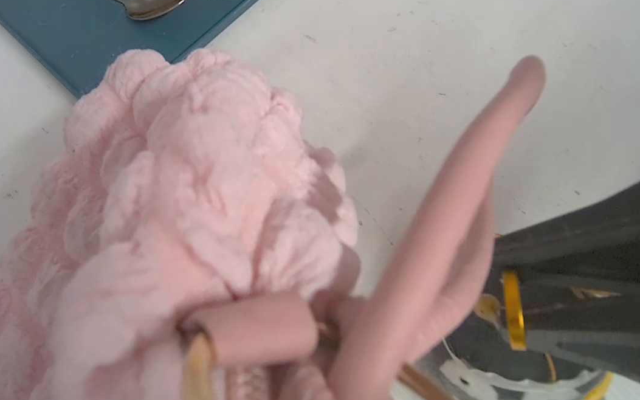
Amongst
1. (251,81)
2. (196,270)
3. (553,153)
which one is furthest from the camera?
(553,153)

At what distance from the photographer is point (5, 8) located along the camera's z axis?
255 mm

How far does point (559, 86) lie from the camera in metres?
0.338

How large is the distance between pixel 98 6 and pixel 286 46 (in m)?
0.143

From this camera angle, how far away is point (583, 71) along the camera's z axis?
0.348 metres

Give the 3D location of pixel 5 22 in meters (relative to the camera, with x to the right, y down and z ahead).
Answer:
(-0.223, -0.118, 0.247)

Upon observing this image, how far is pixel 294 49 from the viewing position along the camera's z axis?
29.6 centimetres

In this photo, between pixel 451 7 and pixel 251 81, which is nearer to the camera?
pixel 251 81

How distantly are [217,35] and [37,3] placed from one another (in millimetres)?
136

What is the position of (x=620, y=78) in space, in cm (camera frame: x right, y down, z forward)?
(22.0, -8.8, 35.4)

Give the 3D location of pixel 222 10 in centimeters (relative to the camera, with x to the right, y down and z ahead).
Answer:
(-7.3, -13.3, 29.0)

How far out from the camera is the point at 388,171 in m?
0.283

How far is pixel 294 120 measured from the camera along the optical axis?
0.326 ft

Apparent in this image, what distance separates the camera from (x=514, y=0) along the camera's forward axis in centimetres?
35.9

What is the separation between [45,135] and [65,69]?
0.048 m

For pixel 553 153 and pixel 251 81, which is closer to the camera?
pixel 251 81

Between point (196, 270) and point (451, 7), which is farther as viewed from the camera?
point (451, 7)

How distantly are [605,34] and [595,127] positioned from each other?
8.8cm

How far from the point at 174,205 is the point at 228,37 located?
252 millimetres

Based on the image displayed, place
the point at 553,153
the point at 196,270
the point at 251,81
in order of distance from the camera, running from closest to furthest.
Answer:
the point at 196,270 < the point at 251,81 < the point at 553,153

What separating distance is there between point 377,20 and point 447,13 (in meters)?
0.058

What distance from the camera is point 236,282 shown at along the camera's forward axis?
0.064 meters

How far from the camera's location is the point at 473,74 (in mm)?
324
